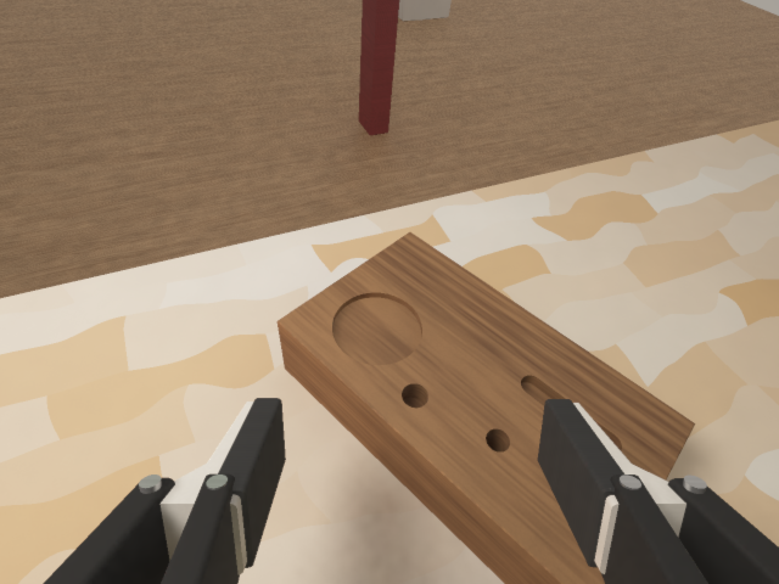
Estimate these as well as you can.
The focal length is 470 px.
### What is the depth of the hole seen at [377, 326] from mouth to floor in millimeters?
3

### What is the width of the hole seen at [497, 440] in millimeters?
9

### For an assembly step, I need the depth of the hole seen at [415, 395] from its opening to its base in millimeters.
11

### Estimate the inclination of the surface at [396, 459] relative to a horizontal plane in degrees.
90

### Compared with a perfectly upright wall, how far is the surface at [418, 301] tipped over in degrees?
89

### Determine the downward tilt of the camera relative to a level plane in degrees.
49

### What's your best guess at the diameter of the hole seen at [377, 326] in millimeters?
40

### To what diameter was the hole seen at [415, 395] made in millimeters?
11

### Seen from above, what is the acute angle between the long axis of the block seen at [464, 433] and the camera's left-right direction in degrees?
43

